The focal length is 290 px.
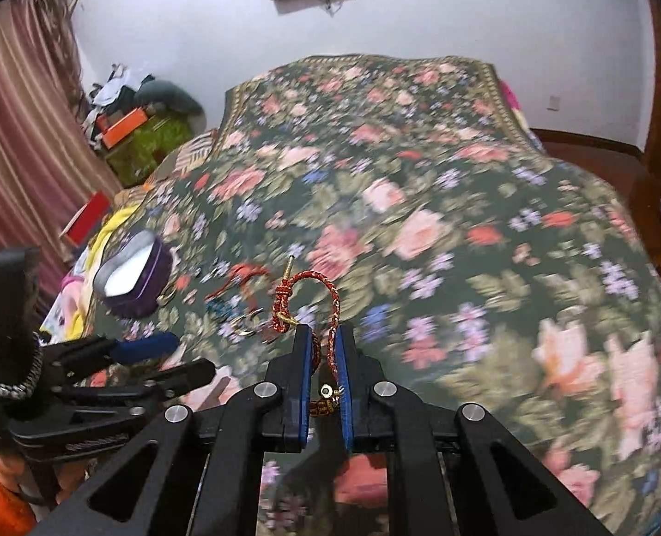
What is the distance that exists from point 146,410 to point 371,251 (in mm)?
170

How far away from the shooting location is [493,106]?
0.515m

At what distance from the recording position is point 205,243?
27.6 centimetres

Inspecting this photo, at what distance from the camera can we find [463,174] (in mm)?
191

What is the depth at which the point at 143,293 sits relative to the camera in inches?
8.81

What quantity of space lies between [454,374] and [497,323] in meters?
0.028

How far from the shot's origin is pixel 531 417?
0.075 metres

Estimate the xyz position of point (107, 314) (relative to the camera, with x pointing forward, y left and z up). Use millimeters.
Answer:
(243, 247, -53)

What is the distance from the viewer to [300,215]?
0.246 metres

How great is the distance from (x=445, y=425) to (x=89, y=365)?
0.703 ft

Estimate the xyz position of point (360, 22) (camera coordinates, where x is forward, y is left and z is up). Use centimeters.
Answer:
(99.4, -15.9, 118.5)

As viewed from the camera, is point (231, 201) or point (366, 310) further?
point (231, 201)

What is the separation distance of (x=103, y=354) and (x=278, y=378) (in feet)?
0.524

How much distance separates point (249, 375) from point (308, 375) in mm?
105

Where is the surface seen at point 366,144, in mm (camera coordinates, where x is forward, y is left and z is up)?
(348, -49, 162)

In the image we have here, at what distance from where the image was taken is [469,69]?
546mm

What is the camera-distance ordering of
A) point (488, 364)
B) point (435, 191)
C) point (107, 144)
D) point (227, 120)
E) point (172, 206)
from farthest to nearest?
point (107, 144)
point (227, 120)
point (172, 206)
point (435, 191)
point (488, 364)

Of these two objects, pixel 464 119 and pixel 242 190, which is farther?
pixel 464 119

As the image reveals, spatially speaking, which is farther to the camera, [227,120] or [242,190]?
[227,120]

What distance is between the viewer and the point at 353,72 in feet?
2.088

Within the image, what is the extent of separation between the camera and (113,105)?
105.3 centimetres

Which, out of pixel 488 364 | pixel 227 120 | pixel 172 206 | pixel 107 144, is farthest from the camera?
pixel 107 144

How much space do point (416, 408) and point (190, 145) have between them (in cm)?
127.1
